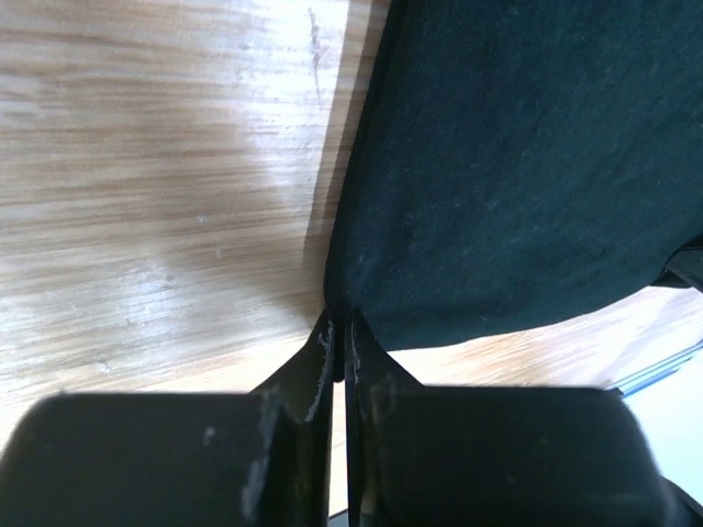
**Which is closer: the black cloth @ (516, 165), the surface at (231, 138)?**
surface at (231, 138)

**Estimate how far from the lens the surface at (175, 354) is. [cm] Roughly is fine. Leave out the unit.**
13

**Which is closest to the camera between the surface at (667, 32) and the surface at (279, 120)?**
surface at (279, 120)

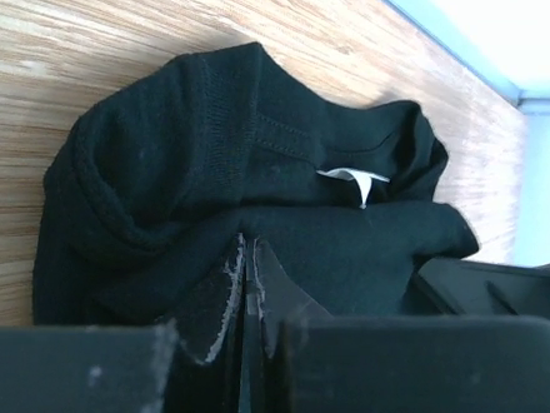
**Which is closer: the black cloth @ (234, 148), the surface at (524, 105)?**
black cloth @ (234, 148)

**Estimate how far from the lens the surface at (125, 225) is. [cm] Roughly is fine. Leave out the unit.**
11

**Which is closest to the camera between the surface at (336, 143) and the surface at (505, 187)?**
surface at (336, 143)

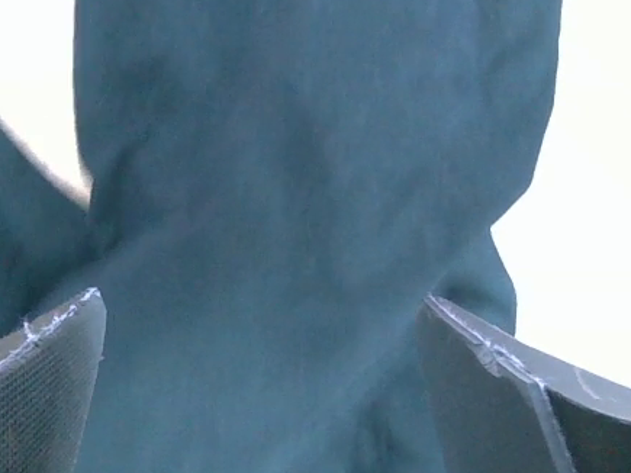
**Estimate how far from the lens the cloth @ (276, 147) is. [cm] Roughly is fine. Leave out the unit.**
23

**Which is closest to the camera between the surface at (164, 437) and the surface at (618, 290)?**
surface at (164, 437)

